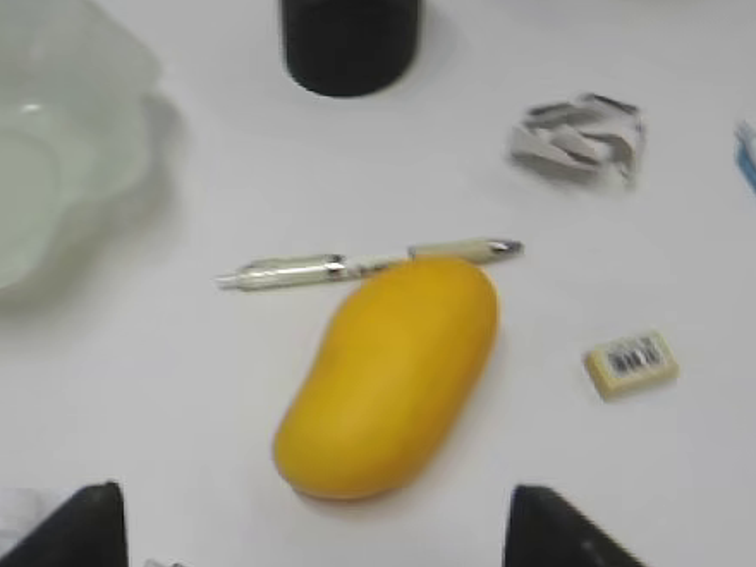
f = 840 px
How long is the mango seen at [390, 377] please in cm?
I'd say 11.1cm.
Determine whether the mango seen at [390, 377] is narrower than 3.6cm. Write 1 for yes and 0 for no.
0
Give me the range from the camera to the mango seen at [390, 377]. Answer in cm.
I'd say 32.3cm.
